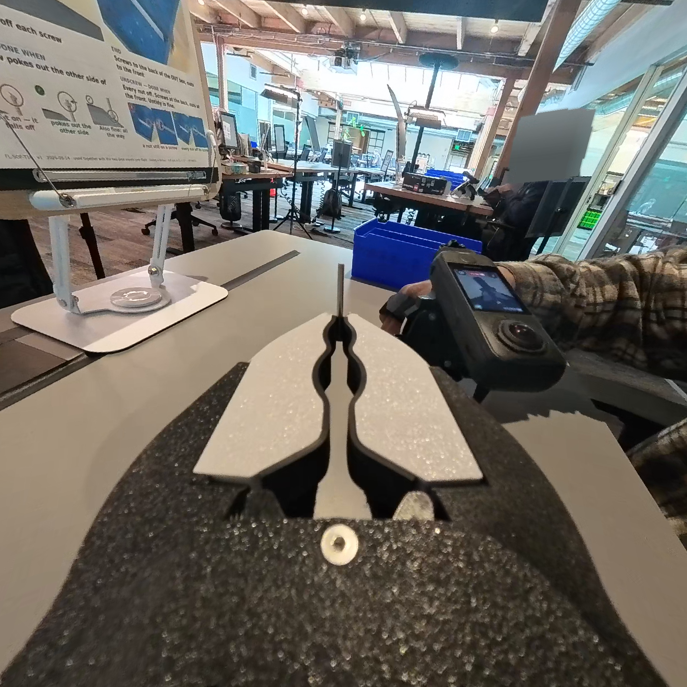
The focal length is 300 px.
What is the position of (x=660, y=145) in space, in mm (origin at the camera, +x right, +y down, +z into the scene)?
(3159, -1982, 2953)

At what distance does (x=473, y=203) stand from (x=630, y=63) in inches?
184.65

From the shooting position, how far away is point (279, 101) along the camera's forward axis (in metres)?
2.72

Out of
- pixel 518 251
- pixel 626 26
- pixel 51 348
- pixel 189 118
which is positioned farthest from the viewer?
pixel 626 26

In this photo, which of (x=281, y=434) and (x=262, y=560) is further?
(x=281, y=434)

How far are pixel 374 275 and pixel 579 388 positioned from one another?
0.41m

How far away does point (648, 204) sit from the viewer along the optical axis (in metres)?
2.98

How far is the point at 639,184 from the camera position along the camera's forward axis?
313.8 centimetres

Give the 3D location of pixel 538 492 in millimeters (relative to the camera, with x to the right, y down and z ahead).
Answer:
(40, 31, 62)

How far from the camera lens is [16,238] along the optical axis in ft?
2.58

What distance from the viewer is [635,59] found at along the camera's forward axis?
377.5 cm

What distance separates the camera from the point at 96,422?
10.34 inches

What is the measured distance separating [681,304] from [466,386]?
0.790 ft

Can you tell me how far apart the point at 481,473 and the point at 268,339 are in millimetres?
372

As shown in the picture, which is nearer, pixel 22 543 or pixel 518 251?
pixel 22 543

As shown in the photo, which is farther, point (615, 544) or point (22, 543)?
point (615, 544)

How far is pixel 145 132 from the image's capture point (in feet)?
1.11

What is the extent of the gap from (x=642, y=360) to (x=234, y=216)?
3727 mm

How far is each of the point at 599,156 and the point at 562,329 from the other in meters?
5.60

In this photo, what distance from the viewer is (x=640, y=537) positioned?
0.833 feet

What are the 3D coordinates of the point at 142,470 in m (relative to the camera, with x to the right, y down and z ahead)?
(-0.043, 0.027, 0.064)

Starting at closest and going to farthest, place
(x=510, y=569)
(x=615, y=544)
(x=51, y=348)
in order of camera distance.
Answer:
1. (x=510, y=569)
2. (x=615, y=544)
3. (x=51, y=348)

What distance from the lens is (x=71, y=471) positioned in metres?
0.22
